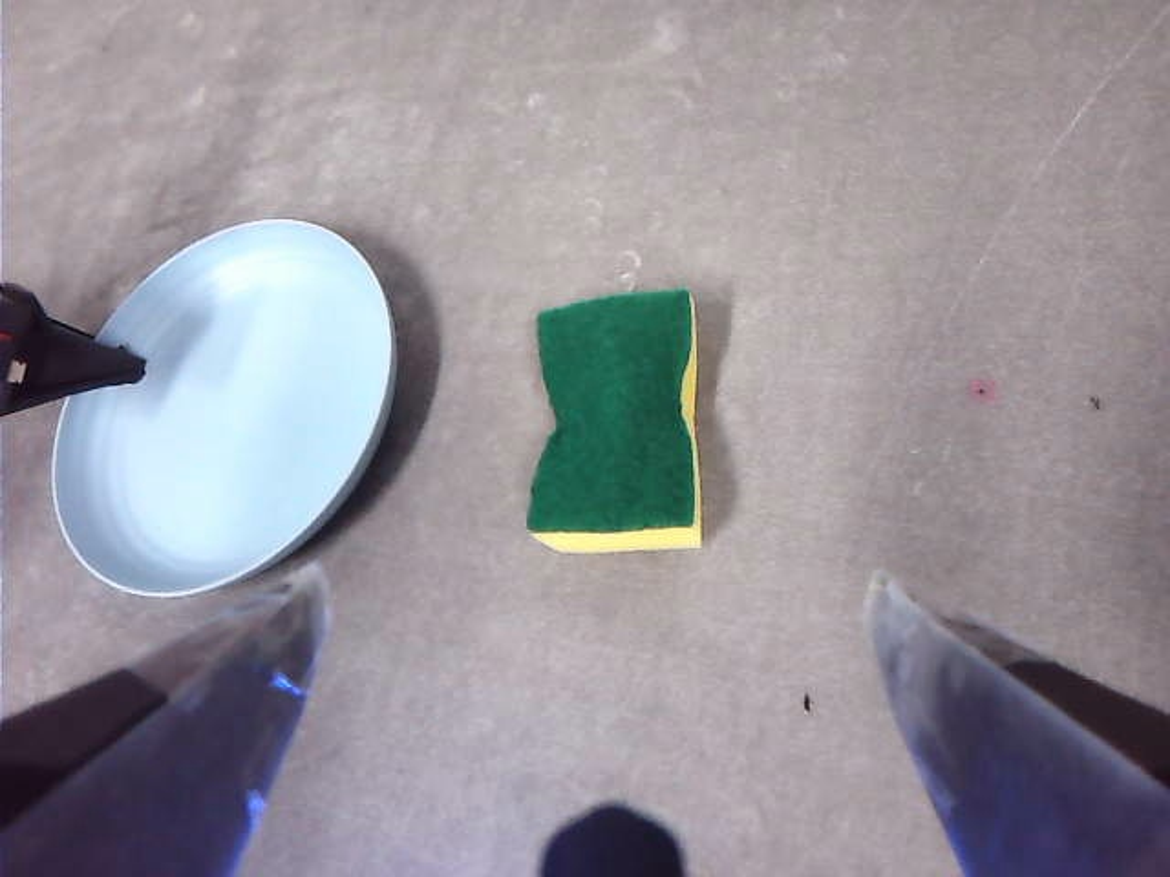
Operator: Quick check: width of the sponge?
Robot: Around 5.8 cm, I'd say.
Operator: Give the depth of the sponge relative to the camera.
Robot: Its depth is about 31.8 cm.
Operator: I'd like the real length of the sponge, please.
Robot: About 10.2 cm, I think.
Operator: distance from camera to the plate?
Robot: Close to 42.9 cm.
